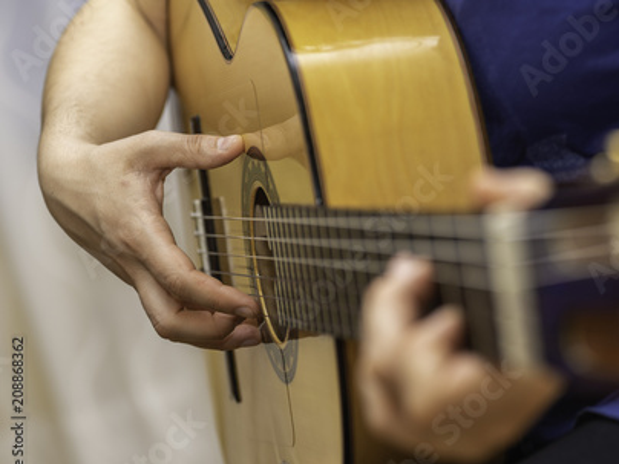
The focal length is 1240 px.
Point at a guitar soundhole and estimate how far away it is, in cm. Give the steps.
Location: (265, 270)
Opposite edges: (258, 189), (275, 342)
Size in the image = √((275 - 258)² + (342 - 189)²) = 154 px
Physical size ≈ 8.4 cm
Distance from the camera = focal length · physical size / size in the image = 1240 · 8.4 / 154 = 67.6 cm
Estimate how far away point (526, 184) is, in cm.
42.7
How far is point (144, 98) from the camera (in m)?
0.854
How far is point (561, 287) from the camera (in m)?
0.412
